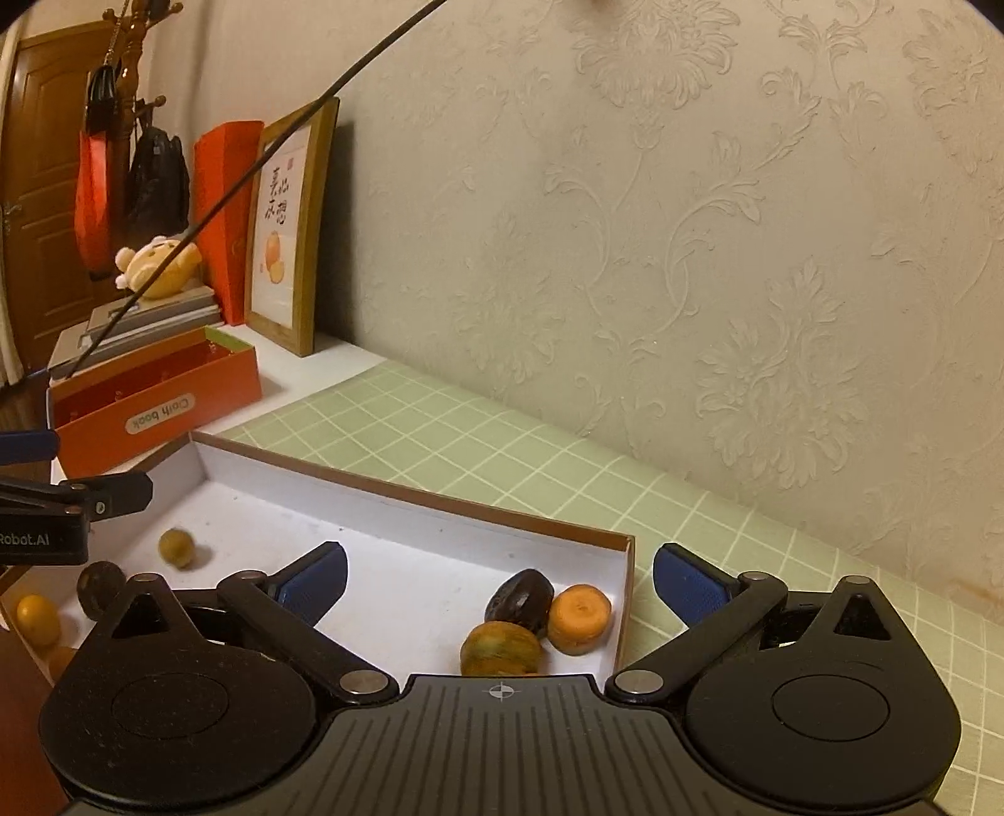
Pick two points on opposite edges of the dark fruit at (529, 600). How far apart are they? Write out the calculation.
Actual span ≈ 2.7 cm
Opposite edges: (496, 591), (550, 606)
Span in the image = √((550 − 496)² + (606 − 591)²) = 56 px
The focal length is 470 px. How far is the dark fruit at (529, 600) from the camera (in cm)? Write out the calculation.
Distance from the camera = focal length × actual span / span in the image = 470 × 2.7 / 56 = 22.7 cm
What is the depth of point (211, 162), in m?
0.61
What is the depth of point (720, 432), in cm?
33.9
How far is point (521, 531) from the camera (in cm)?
24.7
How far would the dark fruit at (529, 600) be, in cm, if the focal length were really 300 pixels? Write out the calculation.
Distance from the camera = focal length × actual span / span in the image = 300 × 2.7 / 56 = 14.5 cm
